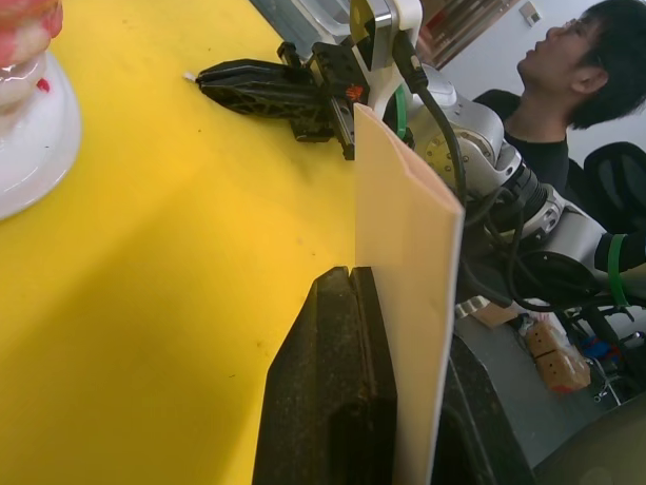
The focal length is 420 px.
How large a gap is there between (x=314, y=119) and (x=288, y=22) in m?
0.205

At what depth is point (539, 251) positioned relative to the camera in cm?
35.8

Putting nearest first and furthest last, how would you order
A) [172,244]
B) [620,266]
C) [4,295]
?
[4,295] → [172,244] → [620,266]

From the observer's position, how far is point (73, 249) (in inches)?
5.37

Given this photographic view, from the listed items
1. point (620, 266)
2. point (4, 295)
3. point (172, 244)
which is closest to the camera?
point (4, 295)

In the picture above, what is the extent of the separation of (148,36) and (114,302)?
0.169 metres

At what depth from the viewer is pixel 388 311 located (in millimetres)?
65

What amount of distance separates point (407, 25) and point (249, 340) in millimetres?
186

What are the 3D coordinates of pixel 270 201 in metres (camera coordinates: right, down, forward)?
(-0.028, -0.022, 0.227)

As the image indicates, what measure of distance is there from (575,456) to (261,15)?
428 millimetres

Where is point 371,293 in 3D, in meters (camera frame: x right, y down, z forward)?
(0.008, 0.009, 0.072)

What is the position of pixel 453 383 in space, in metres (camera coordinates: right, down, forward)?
(0.019, 0.020, 0.060)

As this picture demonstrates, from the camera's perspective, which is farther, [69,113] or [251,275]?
[251,275]

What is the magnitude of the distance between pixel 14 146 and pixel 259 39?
275 millimetres

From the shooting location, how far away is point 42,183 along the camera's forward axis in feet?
0.421

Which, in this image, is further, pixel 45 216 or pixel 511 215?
pixel 511 215

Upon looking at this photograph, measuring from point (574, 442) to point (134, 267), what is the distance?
0.898 feet

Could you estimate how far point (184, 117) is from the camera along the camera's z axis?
216 mm

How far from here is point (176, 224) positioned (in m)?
0.172

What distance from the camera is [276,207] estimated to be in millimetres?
228

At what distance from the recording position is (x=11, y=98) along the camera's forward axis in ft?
0.374

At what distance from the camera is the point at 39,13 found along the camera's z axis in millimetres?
109

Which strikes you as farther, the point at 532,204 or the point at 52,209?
the point at 532,204
